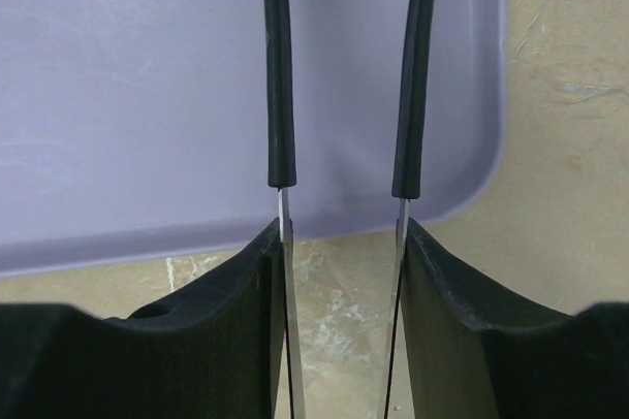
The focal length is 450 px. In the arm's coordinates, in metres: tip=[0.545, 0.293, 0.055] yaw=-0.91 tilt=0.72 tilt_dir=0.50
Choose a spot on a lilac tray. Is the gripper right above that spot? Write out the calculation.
Lilac tray: at (87, 114)
Where the gripper would land: (335, 203)
Error right in the picture ≈ -0.089 m
Error up in the picture ≈ 0.036 m
Picture right, in the arm's axes = (cos(yaw), sin(yaw)) = (cos(-0.91), sin(-0.91)) = (0.614, -0.790)
Picture up, in the arm's axes = (-sin(yaw), cos(yaw)) = (0.790, 0.614)
Move = error right × picture right + error up × picture up = -0.089 × (0.614, -0.790) + 0.036 × (0.790, 0.614) = (-0.026, 0.092) m
Target = tip + move = (0.545, 0.293) + (-0.026, 0.092) = (0.519, 0.385) m
Distance to move = √((-0.026)² + 0.092²) = 0.096 m
Lined up (within 0.02 m)? 0.096 ≥ 0.02, so no
